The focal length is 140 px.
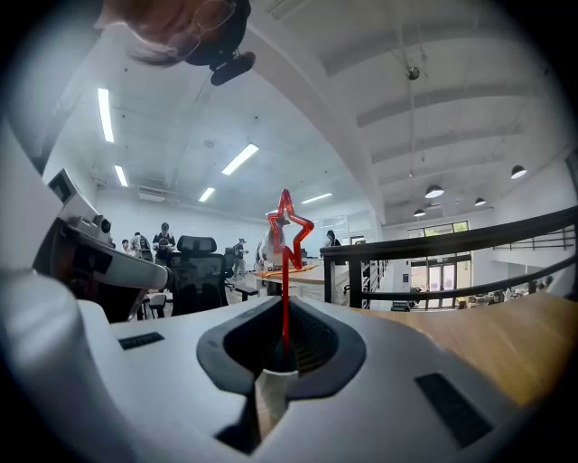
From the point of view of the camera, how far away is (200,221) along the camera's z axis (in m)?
5.040

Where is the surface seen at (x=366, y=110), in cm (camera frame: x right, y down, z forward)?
(165.2, -252.1, 211.7)

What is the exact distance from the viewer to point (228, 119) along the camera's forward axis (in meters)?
2.291

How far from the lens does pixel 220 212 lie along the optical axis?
18.531ft

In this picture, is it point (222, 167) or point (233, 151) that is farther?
point (222, 167)

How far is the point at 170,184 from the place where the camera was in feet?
13.423

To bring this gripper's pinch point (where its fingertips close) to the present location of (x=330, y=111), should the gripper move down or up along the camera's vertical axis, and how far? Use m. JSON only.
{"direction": "up", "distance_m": 1.107}

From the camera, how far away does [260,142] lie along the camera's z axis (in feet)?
10.184

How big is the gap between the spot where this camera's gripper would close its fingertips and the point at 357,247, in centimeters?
60.5

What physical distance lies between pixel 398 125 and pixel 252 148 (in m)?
3.435

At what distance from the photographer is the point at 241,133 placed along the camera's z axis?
2730 millimetres

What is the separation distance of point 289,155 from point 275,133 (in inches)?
34.55

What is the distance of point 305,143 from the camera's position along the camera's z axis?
3.205m

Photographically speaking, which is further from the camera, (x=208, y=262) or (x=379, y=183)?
(x=379, y=183)

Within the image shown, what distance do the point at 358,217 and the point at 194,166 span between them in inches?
240.75

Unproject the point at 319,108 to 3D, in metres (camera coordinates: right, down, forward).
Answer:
(0.268, -1.055, 0.942)

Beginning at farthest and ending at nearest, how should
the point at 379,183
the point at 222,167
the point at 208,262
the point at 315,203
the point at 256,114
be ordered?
1. the point at 315,203
2. the point at 379,183
3. the point at 222,167
4. the point at 256,114
5. the point at 208,262

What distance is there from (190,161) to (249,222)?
372.3 cm

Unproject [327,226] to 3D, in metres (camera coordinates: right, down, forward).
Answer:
(1.599, -0.111, 5.482)

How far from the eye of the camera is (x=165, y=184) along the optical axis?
157.31 inches

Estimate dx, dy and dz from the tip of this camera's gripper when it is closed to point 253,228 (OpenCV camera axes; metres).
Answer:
(-1.704, -0.097, 6.388)

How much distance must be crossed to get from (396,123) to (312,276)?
3.826 meters

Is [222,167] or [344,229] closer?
[222,167]

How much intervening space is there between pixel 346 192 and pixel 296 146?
115.49 inches

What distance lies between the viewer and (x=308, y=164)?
13.359 feet

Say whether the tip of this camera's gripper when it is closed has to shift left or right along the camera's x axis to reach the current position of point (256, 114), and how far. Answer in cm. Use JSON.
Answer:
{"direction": "left", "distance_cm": 64.4}

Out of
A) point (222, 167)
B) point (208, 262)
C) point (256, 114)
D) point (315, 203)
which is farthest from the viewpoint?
point (315, 203)
